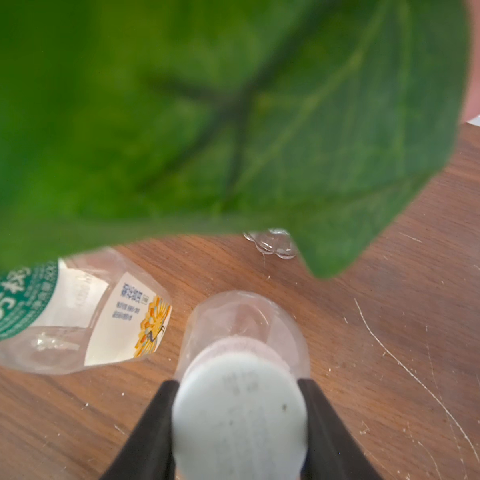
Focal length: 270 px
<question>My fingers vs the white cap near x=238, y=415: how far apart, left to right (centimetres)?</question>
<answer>0.3cm right</answer>
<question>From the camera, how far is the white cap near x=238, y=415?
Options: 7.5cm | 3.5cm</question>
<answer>7.5cm</answer>
